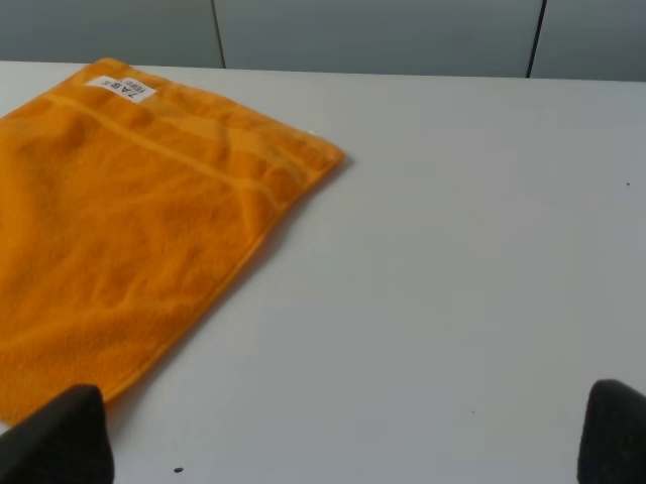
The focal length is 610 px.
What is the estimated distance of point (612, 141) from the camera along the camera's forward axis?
22.55 inches

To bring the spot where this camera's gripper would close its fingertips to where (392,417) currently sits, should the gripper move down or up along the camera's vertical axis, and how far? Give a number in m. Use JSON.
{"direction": "down", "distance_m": 0.082}

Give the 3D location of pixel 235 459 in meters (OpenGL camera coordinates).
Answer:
(-0.055, -0.132, -0.377)

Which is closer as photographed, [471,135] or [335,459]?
[335,459]

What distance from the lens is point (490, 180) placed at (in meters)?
0.540

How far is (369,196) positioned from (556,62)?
0.361m

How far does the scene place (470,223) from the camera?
505 millimetres

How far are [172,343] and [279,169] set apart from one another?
0.185 meters

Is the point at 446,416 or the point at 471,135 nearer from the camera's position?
the point at 446,416

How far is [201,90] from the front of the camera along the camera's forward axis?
64.0cm

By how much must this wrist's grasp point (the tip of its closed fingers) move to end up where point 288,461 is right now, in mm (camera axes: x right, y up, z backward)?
(-25, -103, -255)

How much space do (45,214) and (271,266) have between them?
0.197 m

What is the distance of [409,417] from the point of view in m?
0.393

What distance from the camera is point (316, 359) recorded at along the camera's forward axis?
1.382 ft

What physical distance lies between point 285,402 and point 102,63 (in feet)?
1.567

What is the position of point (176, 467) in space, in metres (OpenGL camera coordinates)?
(-0.090, -0.136, -0.375)

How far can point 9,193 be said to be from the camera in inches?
20.87

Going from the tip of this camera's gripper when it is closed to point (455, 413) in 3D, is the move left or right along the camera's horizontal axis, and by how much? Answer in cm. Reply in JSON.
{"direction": "right", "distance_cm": 8.1}

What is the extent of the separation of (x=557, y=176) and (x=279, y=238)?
0.823 feet

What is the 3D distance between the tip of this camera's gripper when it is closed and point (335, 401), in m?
0.290

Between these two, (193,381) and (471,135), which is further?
(471,135)

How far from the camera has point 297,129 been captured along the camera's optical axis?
59.1cm

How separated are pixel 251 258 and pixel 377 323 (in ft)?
0.370

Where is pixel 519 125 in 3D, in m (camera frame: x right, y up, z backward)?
(0.186, 0.113, -0.593)

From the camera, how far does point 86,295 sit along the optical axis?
457 mm
